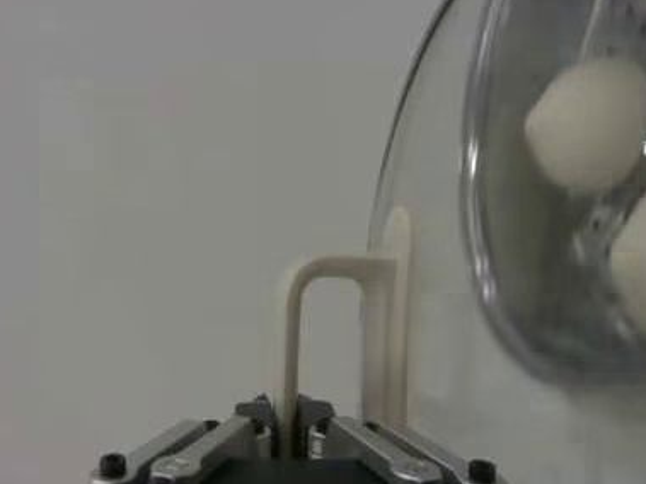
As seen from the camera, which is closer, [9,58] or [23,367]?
[23,367]

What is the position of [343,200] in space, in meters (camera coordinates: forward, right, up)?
(0.549, 0.018, 0.039)

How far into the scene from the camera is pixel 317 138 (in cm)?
56.1

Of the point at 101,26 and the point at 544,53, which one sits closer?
the point at 544,53

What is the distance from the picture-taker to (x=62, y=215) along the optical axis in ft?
1.69

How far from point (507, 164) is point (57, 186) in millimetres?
402

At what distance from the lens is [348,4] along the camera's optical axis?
61.6 cm

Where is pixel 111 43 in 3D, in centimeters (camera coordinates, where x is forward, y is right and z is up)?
(57.3, -22.0, 20.6)

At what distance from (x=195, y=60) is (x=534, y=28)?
1.082ft

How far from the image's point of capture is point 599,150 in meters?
0.33

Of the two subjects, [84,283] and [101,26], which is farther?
[101,26]

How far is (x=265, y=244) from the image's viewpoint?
0.53 metres

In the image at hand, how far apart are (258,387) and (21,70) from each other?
1.316 ft

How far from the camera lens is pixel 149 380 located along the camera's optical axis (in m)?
0.49

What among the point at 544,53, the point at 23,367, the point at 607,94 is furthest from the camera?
the point at 23,367

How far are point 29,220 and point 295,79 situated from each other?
0.30 meters

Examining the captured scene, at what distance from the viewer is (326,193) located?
549 mm

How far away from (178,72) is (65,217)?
0.18m

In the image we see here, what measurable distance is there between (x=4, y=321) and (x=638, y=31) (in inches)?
20.85

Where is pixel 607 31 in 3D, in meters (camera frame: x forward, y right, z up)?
(0.364, 0.168, 0.125)

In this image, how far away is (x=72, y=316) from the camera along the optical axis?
0.49 meters

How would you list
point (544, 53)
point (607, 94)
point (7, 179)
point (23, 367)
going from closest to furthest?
point (607, 94), point (544, 53), point (23, 367), point (7, 179)

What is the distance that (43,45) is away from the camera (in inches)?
22.21
